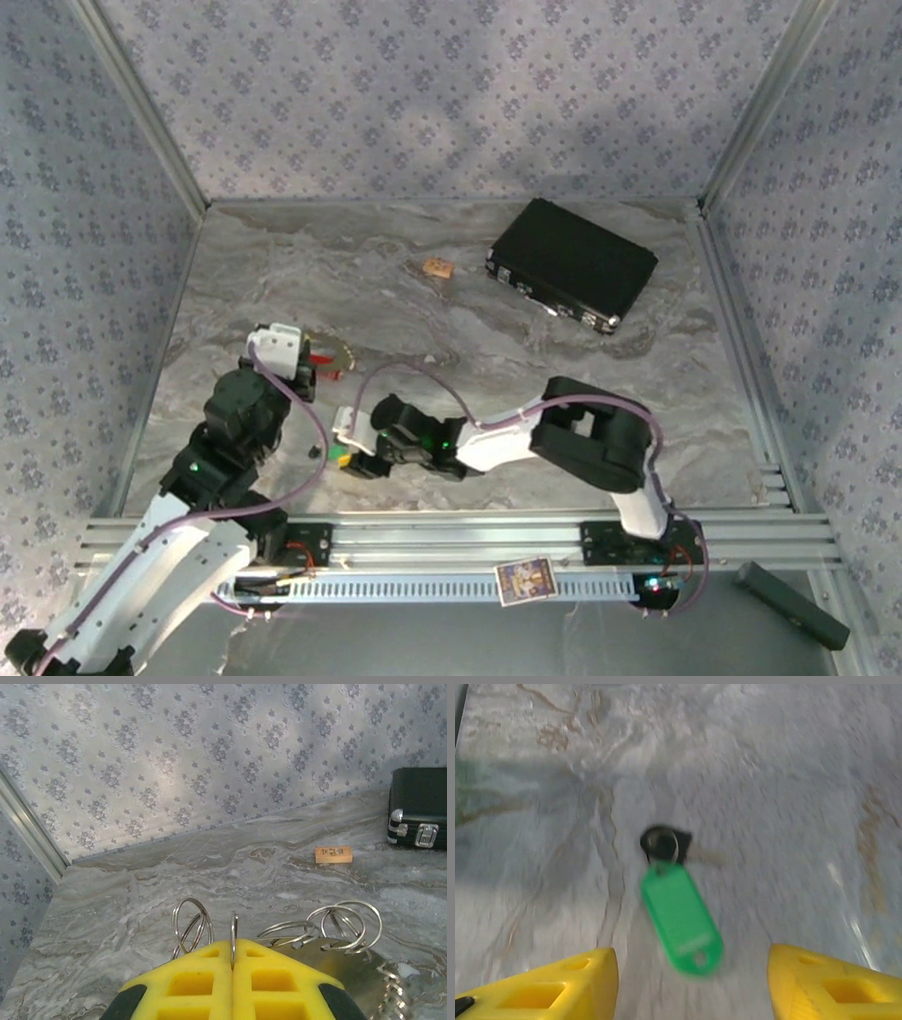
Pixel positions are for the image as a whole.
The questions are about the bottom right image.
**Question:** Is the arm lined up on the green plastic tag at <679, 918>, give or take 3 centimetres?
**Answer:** Yes

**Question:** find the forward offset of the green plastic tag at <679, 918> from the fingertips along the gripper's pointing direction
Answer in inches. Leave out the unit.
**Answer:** 1.4

